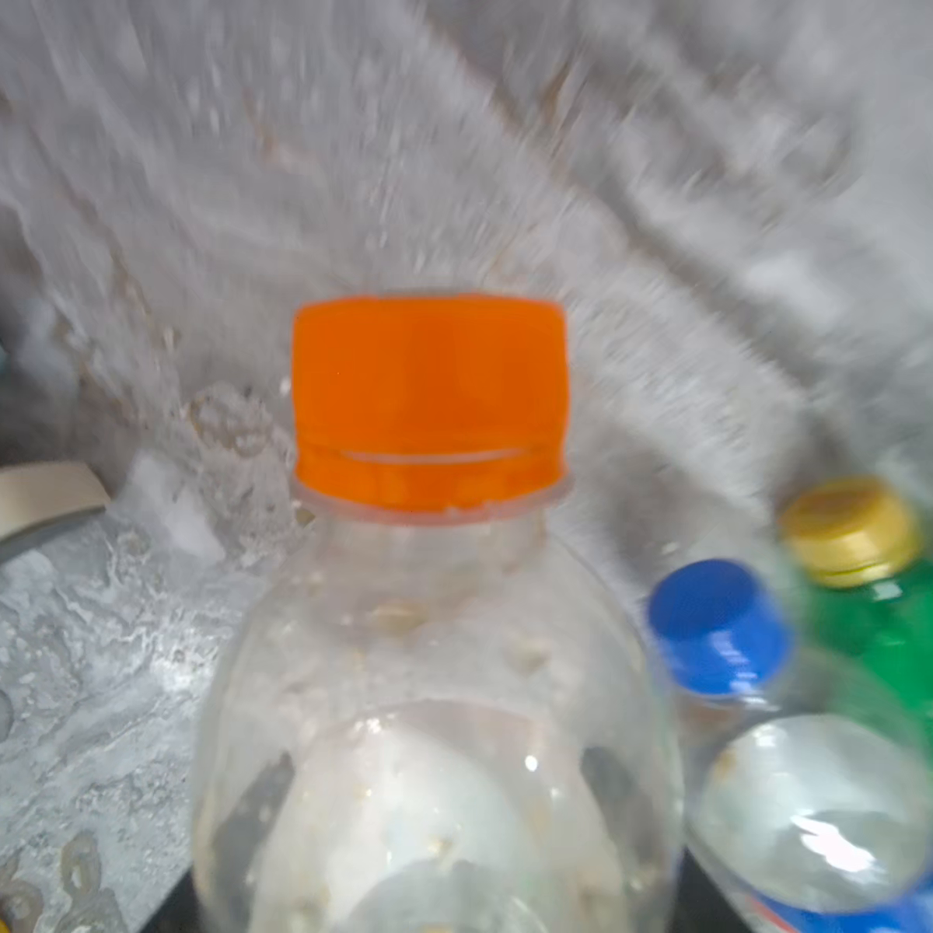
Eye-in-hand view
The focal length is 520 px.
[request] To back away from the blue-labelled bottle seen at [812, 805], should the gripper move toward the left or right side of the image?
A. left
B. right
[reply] A. left
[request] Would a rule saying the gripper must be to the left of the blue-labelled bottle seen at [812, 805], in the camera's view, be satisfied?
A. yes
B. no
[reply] A. yes
